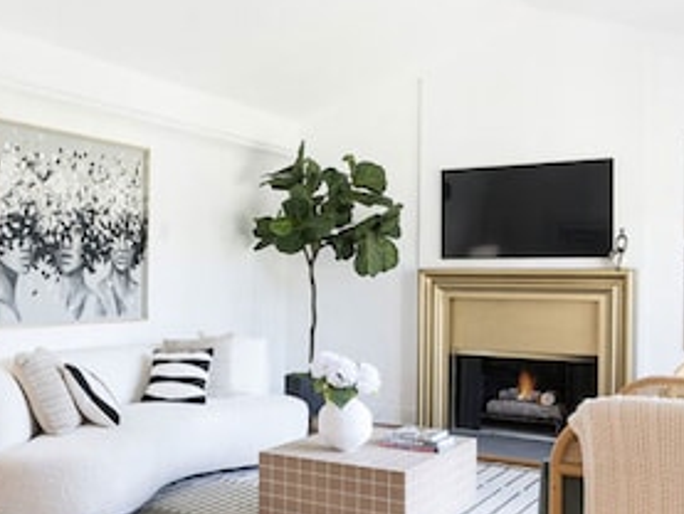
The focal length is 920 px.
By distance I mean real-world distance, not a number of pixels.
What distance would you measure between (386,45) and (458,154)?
980 mm

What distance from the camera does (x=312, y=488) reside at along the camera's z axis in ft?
13.1

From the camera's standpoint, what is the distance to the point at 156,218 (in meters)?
6.21

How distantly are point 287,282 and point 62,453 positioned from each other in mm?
3962

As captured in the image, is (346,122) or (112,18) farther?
(346,122)

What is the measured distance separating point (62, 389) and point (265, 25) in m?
2.66

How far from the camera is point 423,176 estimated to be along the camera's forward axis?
7174mm

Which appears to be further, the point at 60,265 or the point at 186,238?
the point at 186,238

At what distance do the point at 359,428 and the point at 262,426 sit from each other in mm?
1249

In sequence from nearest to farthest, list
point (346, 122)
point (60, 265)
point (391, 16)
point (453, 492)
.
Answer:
point (453, 492) → point (60, 265) → point (391, 16) → point (346, 122)

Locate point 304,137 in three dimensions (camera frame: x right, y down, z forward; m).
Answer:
(-0.32, -0.98, 7.63)

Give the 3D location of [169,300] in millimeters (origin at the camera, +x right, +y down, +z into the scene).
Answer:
(-1211, 302, 6338)

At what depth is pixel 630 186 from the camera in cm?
655

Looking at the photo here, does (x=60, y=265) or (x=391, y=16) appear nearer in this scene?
(x=60, y=265)

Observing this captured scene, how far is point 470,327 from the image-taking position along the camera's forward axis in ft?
22.8

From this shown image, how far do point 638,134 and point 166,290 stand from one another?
3.31 metres

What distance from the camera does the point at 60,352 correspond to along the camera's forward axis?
494cm

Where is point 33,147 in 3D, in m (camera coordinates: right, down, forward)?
(-1.77, -0.63, 5.09)

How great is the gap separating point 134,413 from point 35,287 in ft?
3.32

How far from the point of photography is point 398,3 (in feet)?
20.1

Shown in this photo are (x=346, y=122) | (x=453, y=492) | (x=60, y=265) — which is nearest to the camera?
(x=453, y=492)

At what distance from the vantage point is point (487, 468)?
5.85m

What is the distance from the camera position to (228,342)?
5680 millimetres
